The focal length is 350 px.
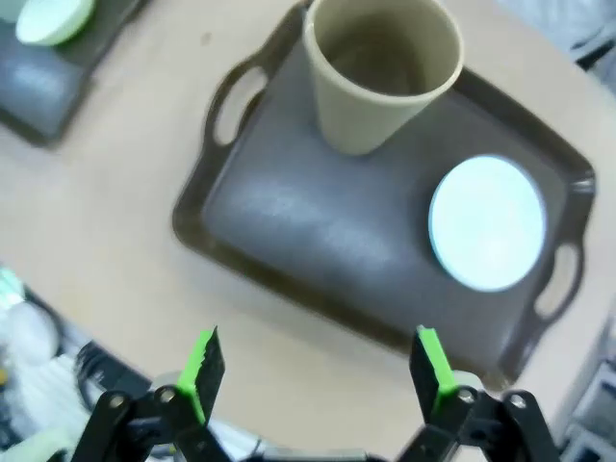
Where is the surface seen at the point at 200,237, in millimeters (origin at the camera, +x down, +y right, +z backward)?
(-1, -100, -314)

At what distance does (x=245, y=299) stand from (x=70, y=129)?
0.926 ft

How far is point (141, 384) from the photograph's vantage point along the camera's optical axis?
46.2 cm

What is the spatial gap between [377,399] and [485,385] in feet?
0.390

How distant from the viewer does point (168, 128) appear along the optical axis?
32.5cm

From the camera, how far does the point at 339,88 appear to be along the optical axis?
0.168m

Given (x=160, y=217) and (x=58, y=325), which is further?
(x=58, y=325)

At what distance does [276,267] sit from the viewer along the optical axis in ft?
1.062

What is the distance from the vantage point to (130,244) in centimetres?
32.7

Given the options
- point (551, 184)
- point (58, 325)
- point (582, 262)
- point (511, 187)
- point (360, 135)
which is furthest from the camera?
point (58, 325)

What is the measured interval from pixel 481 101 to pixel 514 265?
173 mm

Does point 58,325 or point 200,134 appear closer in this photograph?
point 200,134

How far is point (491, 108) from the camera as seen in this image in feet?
1.042

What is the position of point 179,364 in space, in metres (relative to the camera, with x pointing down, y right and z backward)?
(0.130, -0.133, -0.329)

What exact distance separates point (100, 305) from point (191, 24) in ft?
1.064

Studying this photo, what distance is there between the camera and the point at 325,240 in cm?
32.4

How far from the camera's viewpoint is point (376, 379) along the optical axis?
0.331m

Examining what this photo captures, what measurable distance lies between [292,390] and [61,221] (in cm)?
31.4

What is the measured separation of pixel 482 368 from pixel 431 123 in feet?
0.863

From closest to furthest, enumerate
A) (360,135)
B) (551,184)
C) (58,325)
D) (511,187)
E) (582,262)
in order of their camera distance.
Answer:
(360,135) < (511,187) < (582,262) < (551,184) < (58,325)

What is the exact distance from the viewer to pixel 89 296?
0.327 meters

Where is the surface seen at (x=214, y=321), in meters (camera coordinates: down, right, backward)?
(0.082, -0.093, -0.329)

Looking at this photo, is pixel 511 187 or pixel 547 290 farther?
pixel 547 290
